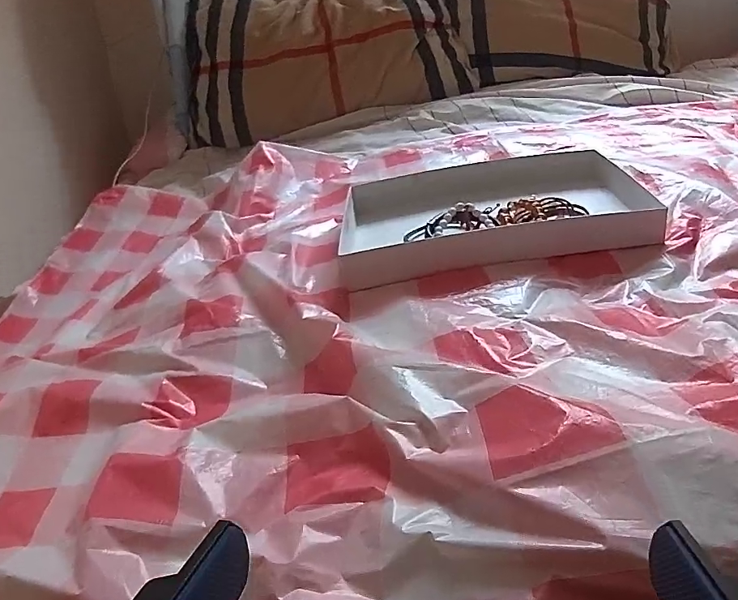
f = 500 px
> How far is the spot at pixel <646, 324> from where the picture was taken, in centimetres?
I'd estimate 29.2 centimetres.
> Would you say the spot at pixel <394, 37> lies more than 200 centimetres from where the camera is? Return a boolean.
False
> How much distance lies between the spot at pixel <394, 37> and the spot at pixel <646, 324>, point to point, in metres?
Estimated: 0.942 metres.
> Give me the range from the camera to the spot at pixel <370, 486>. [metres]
Close to 0.220 metres.
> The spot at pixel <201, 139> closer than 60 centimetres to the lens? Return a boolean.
False
